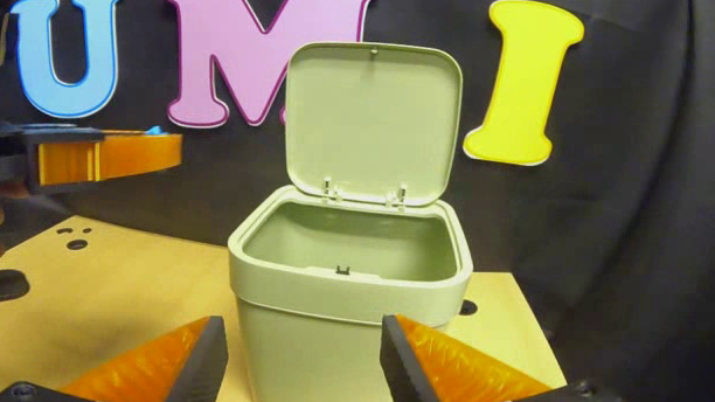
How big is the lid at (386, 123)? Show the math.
True span ~ 19.0 cm
Opposite edges: (286, 115), (457, 129)
Apparent span = sqrt((457 - 286)**2 + (129 - 115)**2) = 172 px
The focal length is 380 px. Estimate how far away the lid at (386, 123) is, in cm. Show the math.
Distance = focal length * true span / apparent span = 380 * 19.0 / 172 = 42.0 cm
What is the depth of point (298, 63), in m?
0.40
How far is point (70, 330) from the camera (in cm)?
46.4
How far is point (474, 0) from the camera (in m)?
0.45
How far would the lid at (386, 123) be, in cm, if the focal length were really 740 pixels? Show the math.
Distance = focal length * true span / apparent span = 740 * 19.0 / 172 = 81.7 cm
